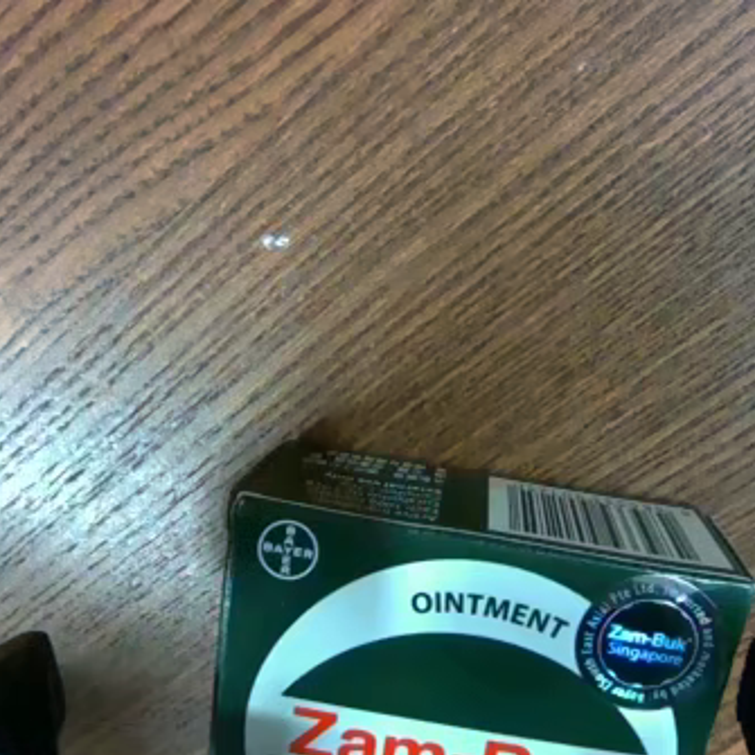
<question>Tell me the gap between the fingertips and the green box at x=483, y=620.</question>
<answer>1.2 cm from the fingertips.</answer>
